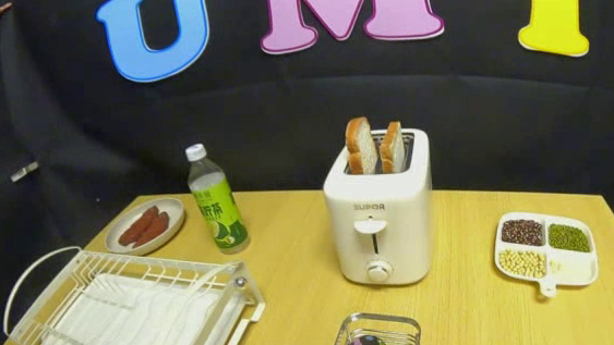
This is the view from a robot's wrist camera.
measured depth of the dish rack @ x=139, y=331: 433 mm
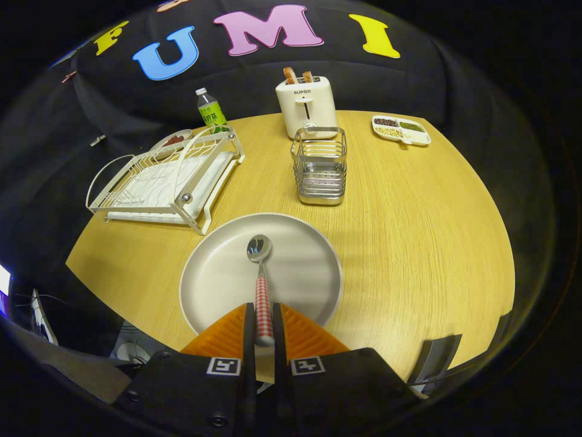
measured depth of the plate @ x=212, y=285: 238 mm
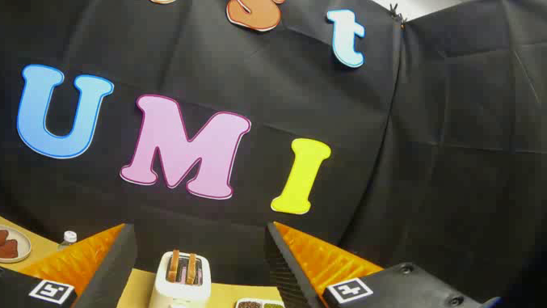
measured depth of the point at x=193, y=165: 754 mm
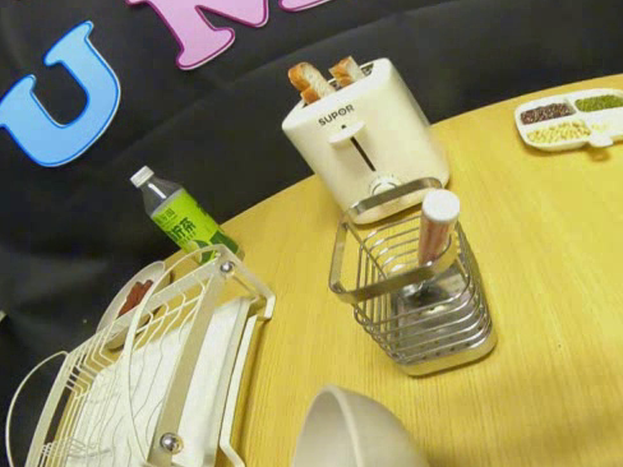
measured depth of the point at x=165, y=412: 256 mm
